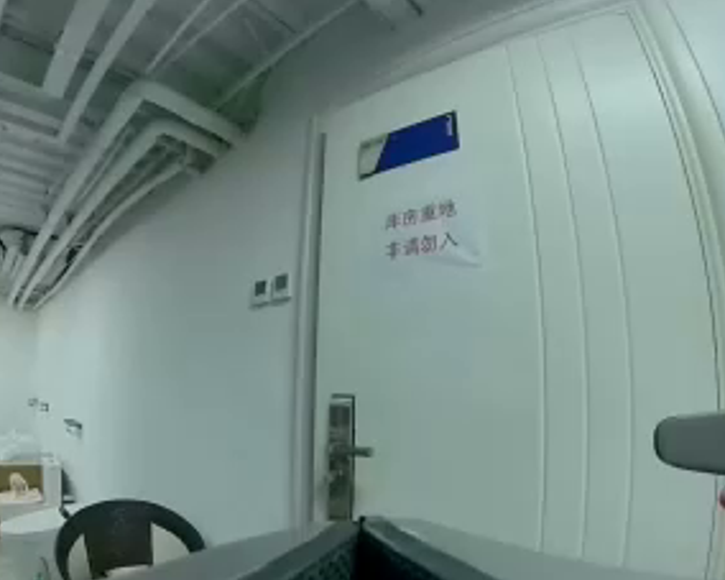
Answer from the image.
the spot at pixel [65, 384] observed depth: 2.94m
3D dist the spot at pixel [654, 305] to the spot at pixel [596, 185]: 0.27m
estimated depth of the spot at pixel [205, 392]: 1.45m
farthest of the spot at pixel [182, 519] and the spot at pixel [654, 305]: the spot at pixel [182, 519]
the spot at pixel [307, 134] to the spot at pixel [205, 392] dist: 1.07m
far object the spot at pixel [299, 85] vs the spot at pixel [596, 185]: the spot at pixel [299, 85]
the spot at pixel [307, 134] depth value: 1.37m
